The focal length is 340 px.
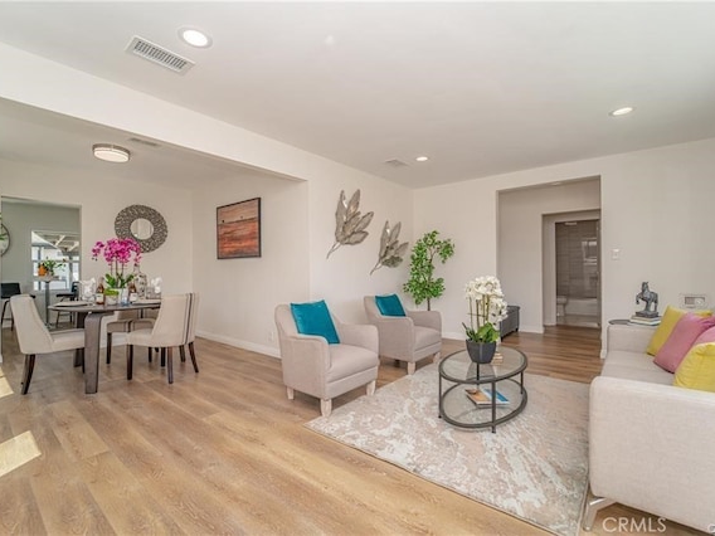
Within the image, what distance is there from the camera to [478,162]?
15.0ft

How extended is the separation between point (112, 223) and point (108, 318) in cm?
144

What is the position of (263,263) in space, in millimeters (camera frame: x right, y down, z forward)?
(-1298, -62, 4628)

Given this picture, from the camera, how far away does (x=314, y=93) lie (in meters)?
2.68

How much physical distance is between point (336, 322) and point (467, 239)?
3.02 meters

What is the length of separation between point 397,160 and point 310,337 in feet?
8.88

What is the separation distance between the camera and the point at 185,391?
3.14 m

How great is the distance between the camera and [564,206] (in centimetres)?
597

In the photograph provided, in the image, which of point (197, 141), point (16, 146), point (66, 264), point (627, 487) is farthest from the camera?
point (66, 264)

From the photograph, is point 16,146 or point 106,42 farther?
point 16,146

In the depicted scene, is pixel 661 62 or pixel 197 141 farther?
pixel 197 141

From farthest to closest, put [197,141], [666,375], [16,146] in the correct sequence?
[16,146]
[197,141]
[666,375]

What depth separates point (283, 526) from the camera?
1536 mm

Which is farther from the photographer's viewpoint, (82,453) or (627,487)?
(82,453)

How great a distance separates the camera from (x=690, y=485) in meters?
1.38

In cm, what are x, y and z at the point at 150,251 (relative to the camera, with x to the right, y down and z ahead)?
(-337, -28, 540)

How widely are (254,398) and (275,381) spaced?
44 cm

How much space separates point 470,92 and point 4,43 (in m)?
3.14

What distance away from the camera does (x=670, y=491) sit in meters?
1.41

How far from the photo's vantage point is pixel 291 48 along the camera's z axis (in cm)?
212

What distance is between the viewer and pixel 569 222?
6951 millimetres

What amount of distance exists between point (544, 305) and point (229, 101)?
6.50 meters

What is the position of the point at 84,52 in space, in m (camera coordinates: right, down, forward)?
(-1.75, -1.39, 2.12)
